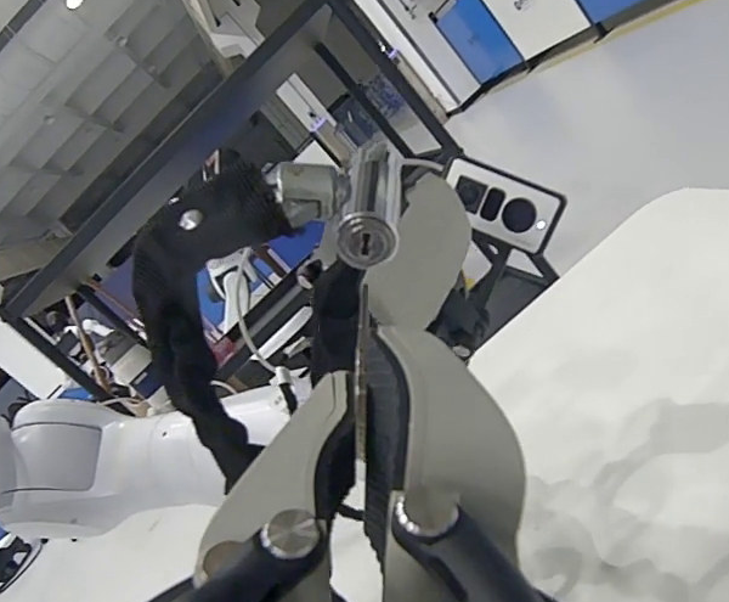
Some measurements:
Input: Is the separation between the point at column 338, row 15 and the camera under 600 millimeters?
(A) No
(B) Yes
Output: A
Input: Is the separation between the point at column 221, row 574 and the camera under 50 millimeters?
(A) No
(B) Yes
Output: A
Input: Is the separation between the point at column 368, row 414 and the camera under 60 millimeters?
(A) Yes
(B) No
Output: B
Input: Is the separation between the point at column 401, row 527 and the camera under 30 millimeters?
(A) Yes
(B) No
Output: B
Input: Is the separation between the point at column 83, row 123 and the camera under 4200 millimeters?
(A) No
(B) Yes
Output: A
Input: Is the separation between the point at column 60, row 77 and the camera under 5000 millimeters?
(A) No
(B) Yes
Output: A
